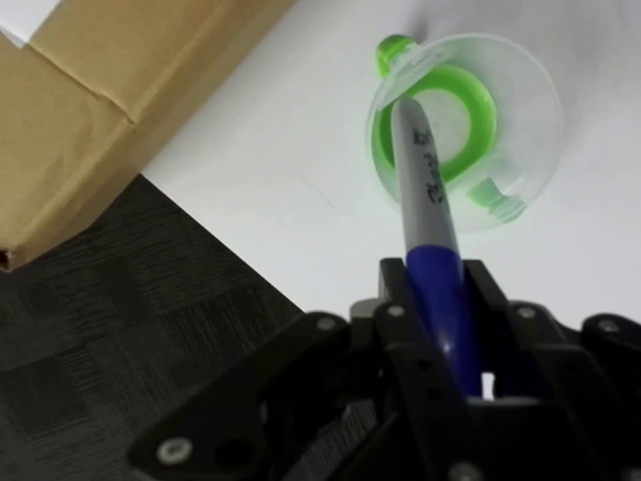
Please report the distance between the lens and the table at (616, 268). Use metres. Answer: 0.313 m.
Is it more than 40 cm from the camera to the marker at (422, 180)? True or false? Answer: False.
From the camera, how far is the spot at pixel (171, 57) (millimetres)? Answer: 197 mm.
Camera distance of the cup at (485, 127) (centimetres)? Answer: 28.7 cm.
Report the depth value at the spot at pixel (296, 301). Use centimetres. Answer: 32.0 cm.
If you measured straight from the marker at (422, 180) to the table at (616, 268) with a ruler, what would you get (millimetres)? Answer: 209 mm.
